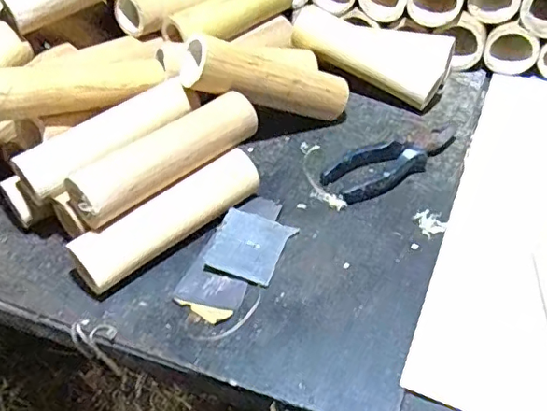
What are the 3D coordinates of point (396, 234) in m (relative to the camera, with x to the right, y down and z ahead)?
(0.112, 0.027, 0.489)

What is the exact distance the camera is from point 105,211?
1.427 ft

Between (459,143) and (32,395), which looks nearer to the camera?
(459,143)

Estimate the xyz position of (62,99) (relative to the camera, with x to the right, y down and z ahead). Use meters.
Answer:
(-0.190, -0.095, 0.482)

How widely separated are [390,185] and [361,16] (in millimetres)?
270

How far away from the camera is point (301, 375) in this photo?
0.39 metres

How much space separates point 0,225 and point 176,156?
0.664 feet

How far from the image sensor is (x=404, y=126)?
612 millimetres

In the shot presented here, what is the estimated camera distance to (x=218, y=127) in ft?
1.61

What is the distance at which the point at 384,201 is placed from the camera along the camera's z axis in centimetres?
52.2

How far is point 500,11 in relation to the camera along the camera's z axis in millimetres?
632

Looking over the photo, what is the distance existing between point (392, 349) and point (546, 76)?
0.44 meters

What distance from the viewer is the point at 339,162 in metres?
0.55

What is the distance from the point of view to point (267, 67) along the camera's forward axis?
534mm

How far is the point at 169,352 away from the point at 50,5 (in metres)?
0.39

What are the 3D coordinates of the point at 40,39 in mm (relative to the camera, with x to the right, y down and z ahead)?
(-251, -179, 580)

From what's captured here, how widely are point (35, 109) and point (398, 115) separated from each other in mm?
386

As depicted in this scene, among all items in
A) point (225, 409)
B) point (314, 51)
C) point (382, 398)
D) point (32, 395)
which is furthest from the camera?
point (32, 395)

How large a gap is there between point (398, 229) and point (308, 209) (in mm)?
87

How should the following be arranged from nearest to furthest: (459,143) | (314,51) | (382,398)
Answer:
(382,398) < (459,143) < (314,51)

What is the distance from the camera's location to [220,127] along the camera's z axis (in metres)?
0.49

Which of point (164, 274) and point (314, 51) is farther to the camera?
point (314, 51)

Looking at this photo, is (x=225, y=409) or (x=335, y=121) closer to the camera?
(x=335, y=121)
